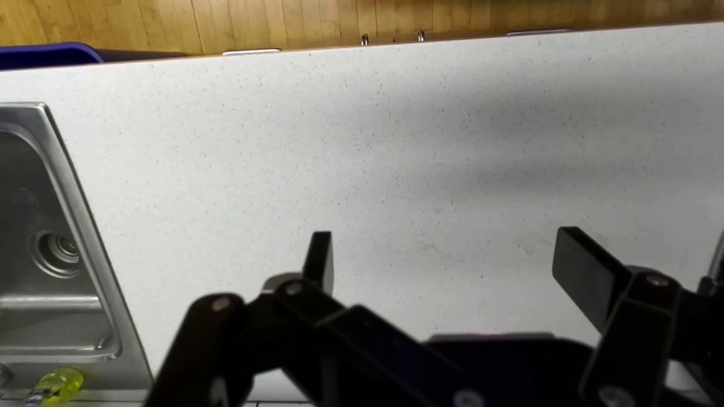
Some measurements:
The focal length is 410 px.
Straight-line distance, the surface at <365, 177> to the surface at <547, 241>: 28.6 cm.
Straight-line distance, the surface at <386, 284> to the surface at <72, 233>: 51.2 cm.
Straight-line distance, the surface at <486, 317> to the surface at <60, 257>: 87.2 cm.
